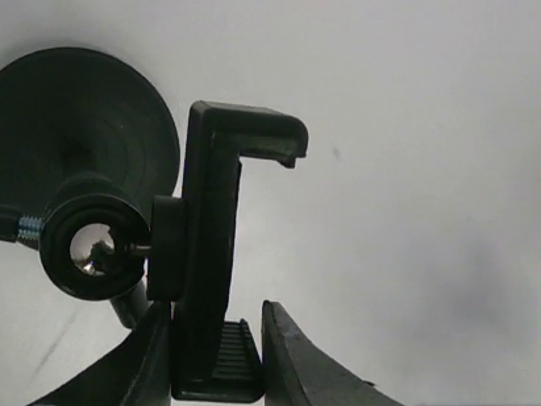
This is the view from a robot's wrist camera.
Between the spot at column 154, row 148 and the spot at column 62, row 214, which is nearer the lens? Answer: The spot at column 62, row 214.
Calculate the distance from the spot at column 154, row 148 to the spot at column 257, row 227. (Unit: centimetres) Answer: 9.1 cm.
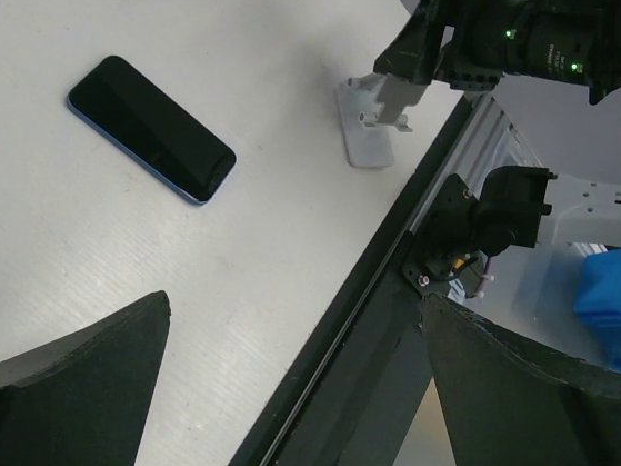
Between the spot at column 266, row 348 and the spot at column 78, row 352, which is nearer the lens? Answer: The spot at column 78, row 352.
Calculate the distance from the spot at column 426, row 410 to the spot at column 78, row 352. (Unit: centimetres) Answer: 49.9 cm.
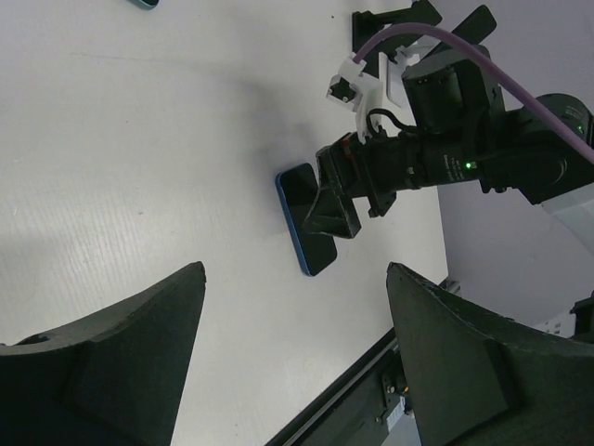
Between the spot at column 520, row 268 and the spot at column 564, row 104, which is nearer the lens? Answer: The spot at column 564, row 104.
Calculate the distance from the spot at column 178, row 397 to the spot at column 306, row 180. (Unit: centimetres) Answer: 39.7 cm.
